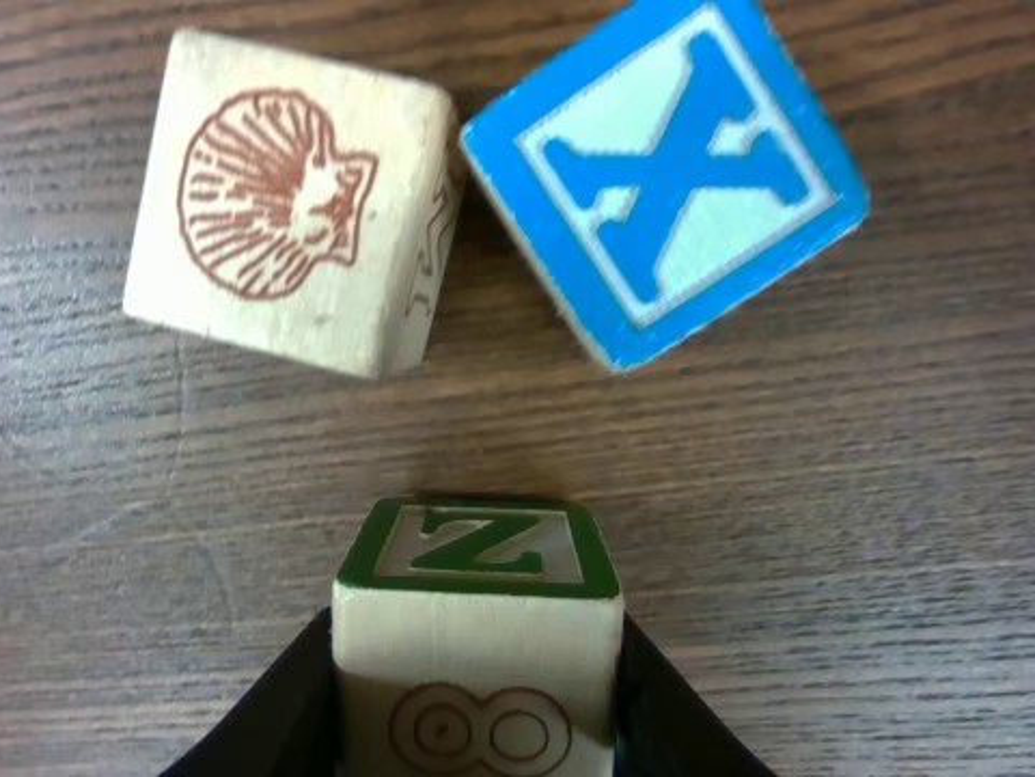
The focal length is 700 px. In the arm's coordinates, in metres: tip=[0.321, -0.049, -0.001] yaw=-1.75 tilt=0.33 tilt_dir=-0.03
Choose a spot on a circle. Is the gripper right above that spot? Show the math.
Circle: at (518, 734)
Going straight down, the gripper lands at: (474, 643)
Offset right in the picture: about 0.005 m
Offset up in the picture: about -0.001 m
Picture right, in the arm's axes = (cos(yaw), sin(yaw)) = (cos(-1.75), sin(-1.75)) = (-0.178, -0.984)
Picture up, in the arm's axes = (-sin(yaw), cos(yaw)) = (0.984, -0.178)
Move = offset right * picture right + offset up * picture up = 0.005 * (-0.178, -0.984) + (-0.001) * (0.984, -0.178) = (-0.002, -0.005) m
Target = tip + move = (0.321, -0.049) + (-0.002, -0.005) = (0.319, -0.054) m
Distance to move = sqrt((-0.002)^2 + (-0.005)^2) = 0.005 m
Lined up (within 0.02 m)? 0.005 < 0.02, so yes
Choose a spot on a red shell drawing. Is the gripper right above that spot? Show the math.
Red shell drawing: at (274, 191)
Going straight down, the gripper lands at: (474, 643)
Offset right in the picture: about -0.020 m
Offset up in the picture: about 0.057 m
Picture right, in the arm's axes = (cos(yaw), sin(yaw)) = (cos(-1.75), sin(-1.75)) = (-0.178, -0.984)
Picture up, in the arm's axes = (-sin(yaw), cos(yaw)) = (0.984, -0.178)
Move = offset right * picture right + offset up * picture up = -0.020 * (-0.178, -0.984) + 0.057 * (0.984, -0.178) = (0.060, 0.010) m
Target = tip + move = (0.321, -0.049) + (0.060, 0.010) = (0.381, -0.039) m
Distance to move = sqrt(0.060^2 + 0.010^2) = 0.061 m
Lined up (within 0.02 m)? 0.061 >= 0.02, so no
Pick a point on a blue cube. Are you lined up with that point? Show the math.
Blue cube: at (671, 182)
Going straight down, the gripper lands at: (474, 643)
Offset right in the picture: about 0.019 m
Offset up in the picture: about 0.057 m
Picture right, in the arm's axes = (cos(yaw), sin(yaw)) = (cos(-1.75), sin(-1.75)) = (-0.178, -0.984)
Picture up, in the arm's axes = (-sin(yaw), cos(yaw)) = (0.984, -0.178)
Move = offset right * picture right + offset up * picture up = 0.019 * (-0.178, -0.984) + 0.057 * (0.984, -0.178) = (0.053, -0.029) m
Target = tip + move = (0.321, -0.049) + (0.053, -0.029) = (0.374, -0.078) m
Distance to move = sqrt(0.053^2 + (-0.029)^2) = 0.060 m
Lined up (within 0.02 m)? 0.060 >= 0.02, so no
